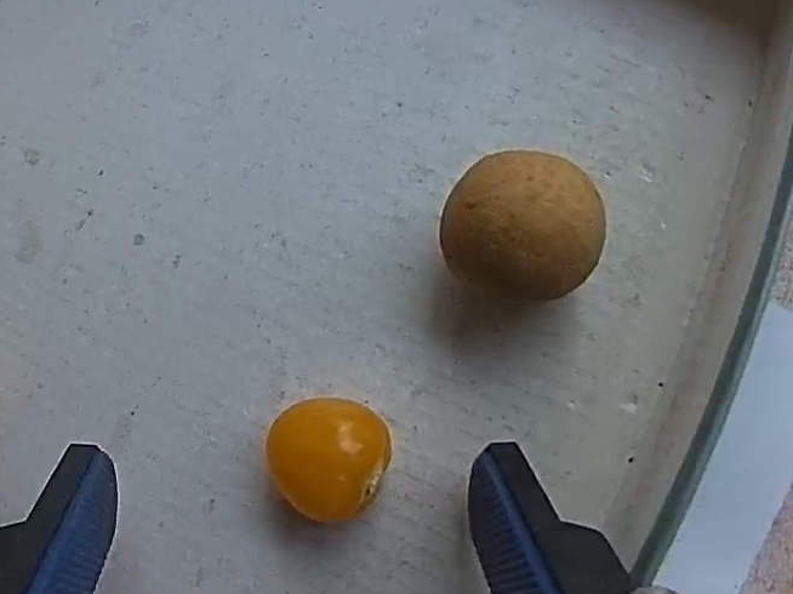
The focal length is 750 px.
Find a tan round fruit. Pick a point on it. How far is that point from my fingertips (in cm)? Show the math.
Where the fingertips would meet: pixel (295, 478), depth ~ 12.9 cm
Tan round fruit: pixel (520, 229), depth ~ 11.3 cm
Forward = object depth - fingertip depth = 11.3 - 12.9 = -1.6 cm
Right of the fingertips ~ 3.5 cm
Down from the fingertips ~ -4.3 cm
Total distance = sqrt(forward**2 + right**2 + down**2) = sqrt((-1.6)**2 + 3.5**2 + (-4.3)**2) = 5.8 cm
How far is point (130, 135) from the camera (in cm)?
16.2
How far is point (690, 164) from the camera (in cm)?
13.1
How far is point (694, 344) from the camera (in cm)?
12.1
